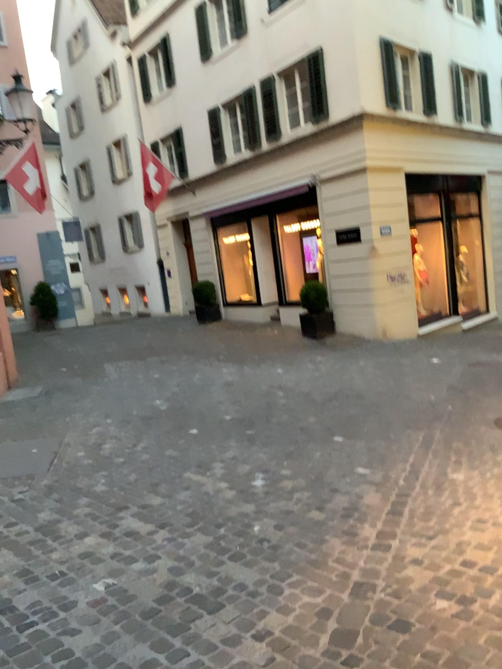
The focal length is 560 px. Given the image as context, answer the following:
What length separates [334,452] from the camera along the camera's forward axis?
4.45 m

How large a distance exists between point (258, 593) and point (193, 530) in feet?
2.68

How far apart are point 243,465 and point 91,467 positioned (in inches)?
49.9

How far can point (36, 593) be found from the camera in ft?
8.96

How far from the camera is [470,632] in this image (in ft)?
7.23

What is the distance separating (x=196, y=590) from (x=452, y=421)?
2.89m

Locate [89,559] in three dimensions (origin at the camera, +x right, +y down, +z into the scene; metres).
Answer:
(-0.88, 1.28, 3.07)

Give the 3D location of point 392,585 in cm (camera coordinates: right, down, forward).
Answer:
(67, 121, 261)

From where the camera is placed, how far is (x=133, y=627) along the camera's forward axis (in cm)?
237

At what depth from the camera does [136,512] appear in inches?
145

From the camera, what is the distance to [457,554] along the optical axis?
2.85 meters

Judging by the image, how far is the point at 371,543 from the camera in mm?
3045

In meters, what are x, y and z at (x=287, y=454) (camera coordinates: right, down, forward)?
(0.30, 1.03, 4.50)

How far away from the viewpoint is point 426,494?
3.59 m

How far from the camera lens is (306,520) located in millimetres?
3396
